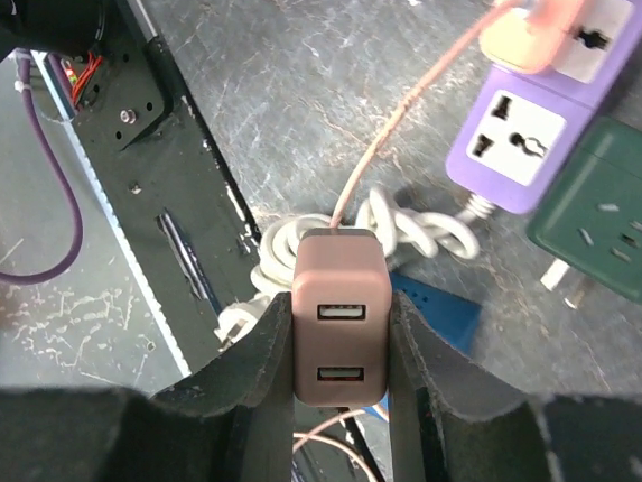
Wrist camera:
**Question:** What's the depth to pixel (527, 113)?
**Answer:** Maybe 21.3cm.

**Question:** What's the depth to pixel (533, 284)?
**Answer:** Maybe 25.4cm.

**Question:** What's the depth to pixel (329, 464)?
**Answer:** Maybe 34.4cm.

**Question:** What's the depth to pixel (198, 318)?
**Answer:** Maybe 37.8cm.

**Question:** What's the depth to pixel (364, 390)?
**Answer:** Maybe 12.8cm.

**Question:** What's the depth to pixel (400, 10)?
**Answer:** Maybe 26.3cm.

